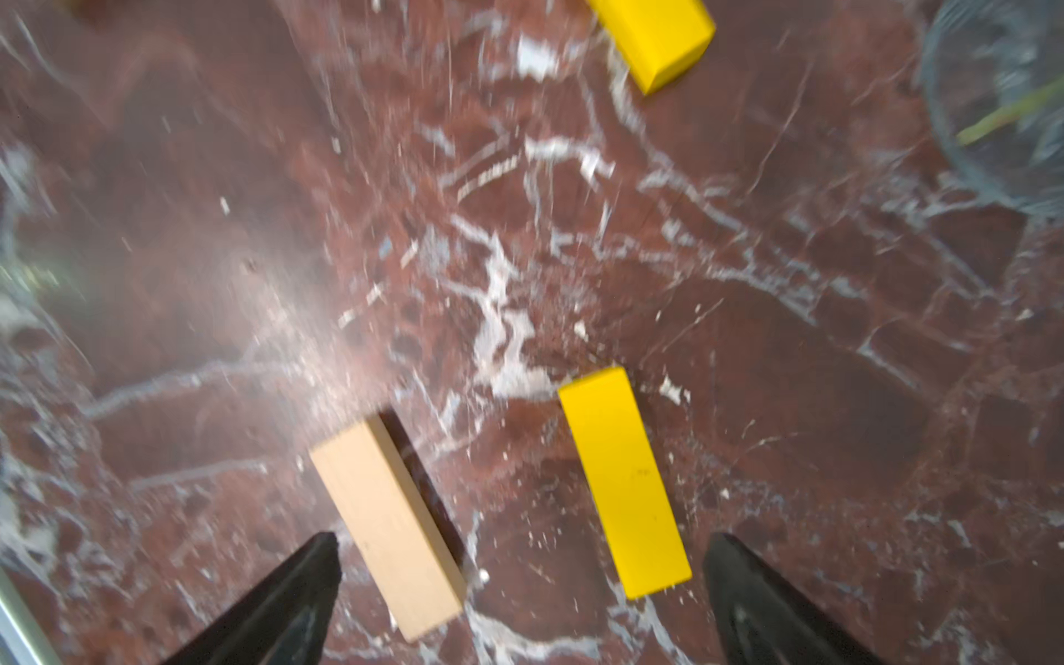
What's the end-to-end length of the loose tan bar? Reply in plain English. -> A ruler laid along the loose tan bar would read about 9.1 cm.
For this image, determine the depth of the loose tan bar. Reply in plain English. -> The camera sees the loose tan bar at a depth of 16.5 cm.
